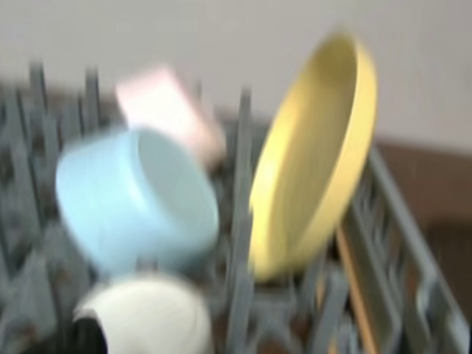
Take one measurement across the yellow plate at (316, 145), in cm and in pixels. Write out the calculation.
True span ≈ 16.3 cm
Edges: (266, 278), (357, 42)
Apparent span = √((357 − 266)² + (278 − 42)²) = 253 px
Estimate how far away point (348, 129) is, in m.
0.23
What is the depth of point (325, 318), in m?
0.25
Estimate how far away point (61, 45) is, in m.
0.57
